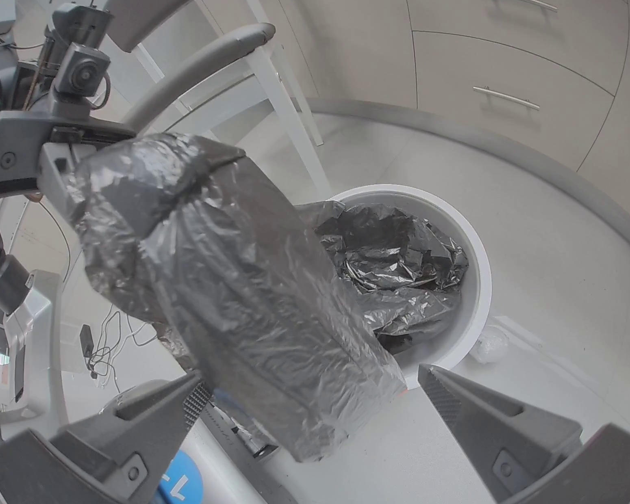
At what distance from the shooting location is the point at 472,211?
1.450 ft

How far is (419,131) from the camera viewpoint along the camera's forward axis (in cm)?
61.2

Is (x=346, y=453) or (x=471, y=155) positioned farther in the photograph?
(x=471, y=155)

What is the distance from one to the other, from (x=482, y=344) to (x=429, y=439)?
0.675 ft

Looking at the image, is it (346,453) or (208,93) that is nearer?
(346,453)

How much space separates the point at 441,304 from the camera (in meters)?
0.172

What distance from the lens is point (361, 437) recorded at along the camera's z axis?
0.315 meters

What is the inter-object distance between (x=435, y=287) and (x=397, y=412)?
0.985 feet

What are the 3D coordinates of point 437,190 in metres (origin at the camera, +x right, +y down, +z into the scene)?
(0.320, -0.163, 0.497)

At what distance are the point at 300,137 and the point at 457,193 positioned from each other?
0.419m

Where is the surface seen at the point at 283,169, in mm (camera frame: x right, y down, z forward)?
(-113, -298, 734)

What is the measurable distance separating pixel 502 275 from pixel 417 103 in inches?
19.41

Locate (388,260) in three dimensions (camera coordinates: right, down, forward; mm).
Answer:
(68, 7, 189)

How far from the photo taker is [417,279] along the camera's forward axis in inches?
7.18

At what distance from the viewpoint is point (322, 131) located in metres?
0.768

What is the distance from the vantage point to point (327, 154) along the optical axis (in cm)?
69.5

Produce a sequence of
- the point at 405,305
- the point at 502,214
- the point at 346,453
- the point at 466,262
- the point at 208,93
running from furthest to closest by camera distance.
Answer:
1. the point at 208,93
2. the point at 502,214
3. the point at 346,453
4. the point at 466,262
5. the point at 405,305

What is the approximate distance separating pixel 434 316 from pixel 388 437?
323mm

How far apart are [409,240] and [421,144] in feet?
1.872

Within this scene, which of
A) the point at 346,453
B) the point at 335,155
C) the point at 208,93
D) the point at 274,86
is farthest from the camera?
the point at 335,155

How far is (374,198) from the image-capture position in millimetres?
260

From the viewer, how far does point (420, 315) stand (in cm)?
16.5

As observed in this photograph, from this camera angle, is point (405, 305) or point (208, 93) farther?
point (208, 93)
